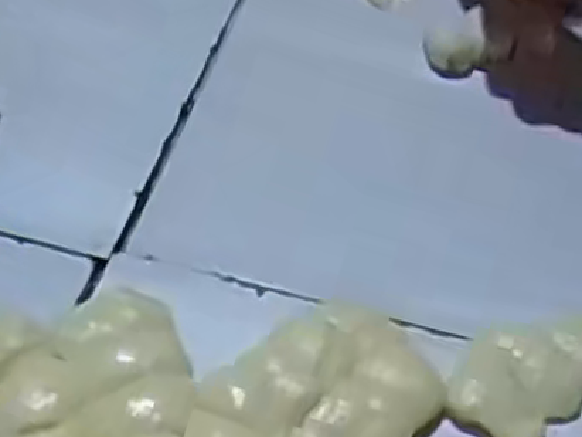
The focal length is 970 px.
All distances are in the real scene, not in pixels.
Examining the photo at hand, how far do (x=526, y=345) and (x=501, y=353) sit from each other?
18 mm

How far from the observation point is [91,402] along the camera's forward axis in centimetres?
47.0

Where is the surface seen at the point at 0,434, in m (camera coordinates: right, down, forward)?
(-0.135, 0.101, 0.458)

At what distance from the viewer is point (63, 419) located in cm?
46.3

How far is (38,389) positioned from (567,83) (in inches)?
16.12

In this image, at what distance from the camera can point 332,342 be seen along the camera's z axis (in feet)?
1.636

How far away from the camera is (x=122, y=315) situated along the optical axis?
503 millimetres

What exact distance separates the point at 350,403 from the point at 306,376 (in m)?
0.025

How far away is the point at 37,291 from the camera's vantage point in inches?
22.55

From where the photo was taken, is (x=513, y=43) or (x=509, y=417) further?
(x=513, y=43)

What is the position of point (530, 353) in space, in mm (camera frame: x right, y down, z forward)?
(125, 71, 506)

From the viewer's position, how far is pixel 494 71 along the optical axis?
2.187 feet

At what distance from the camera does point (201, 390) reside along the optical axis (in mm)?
478

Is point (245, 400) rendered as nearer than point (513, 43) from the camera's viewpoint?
Yes

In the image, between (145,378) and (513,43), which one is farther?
(513,43)

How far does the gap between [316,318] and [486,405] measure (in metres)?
0.098

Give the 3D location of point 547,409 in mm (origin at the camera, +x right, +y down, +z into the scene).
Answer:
(129, 96, 486)

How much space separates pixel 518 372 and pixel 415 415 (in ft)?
0.195

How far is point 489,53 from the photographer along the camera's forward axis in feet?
2.196

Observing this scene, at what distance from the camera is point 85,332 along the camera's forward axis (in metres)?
0.494

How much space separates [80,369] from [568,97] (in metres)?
0.375
